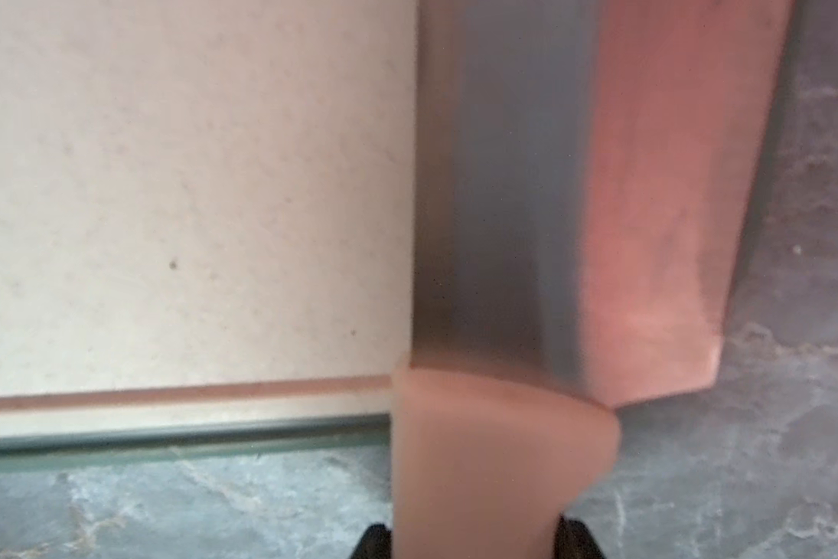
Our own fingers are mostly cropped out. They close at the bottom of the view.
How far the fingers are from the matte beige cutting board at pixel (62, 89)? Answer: Around 93 millimetres
